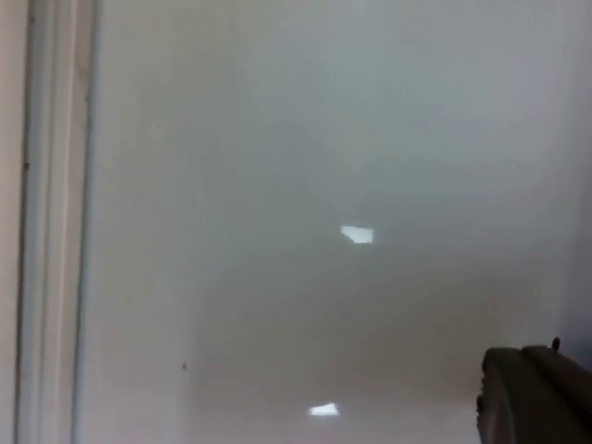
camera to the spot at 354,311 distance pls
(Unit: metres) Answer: 0.125m
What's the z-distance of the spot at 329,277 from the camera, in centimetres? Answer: 12.3cm
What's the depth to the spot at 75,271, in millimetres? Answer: 109mm
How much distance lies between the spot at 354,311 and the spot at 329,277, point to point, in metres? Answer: 0.010m
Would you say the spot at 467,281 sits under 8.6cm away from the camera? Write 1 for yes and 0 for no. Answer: 0
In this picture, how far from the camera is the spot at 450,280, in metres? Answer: 0.130m
